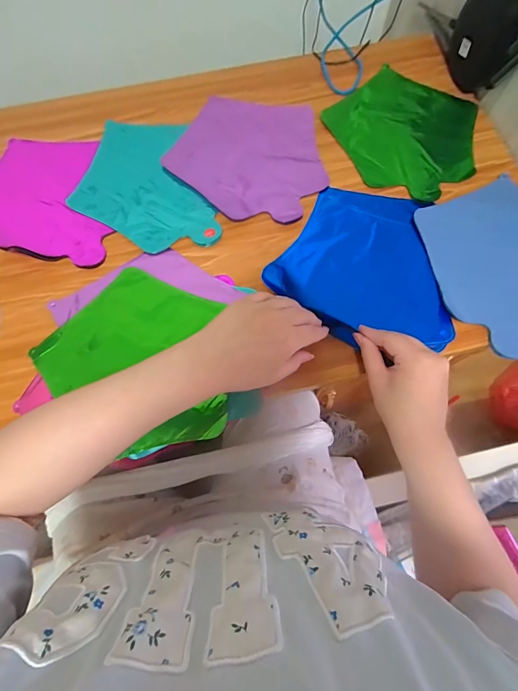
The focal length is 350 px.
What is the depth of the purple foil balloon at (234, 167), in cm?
51.6
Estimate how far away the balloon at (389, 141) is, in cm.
53.4
